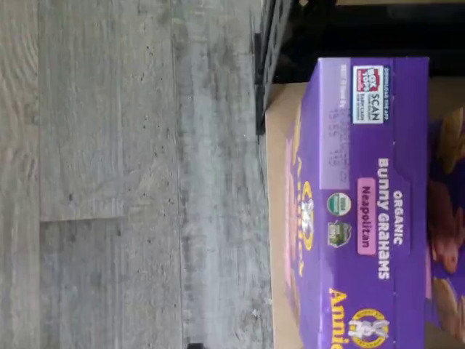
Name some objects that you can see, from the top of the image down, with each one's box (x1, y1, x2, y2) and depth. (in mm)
purple snack box: [285, 57, 429, 349]; 181 mm
cardboard box: [266, 79, 465, 349]; 382 mm
purple snack box: [426, 108, 465, 342]; 271 mm

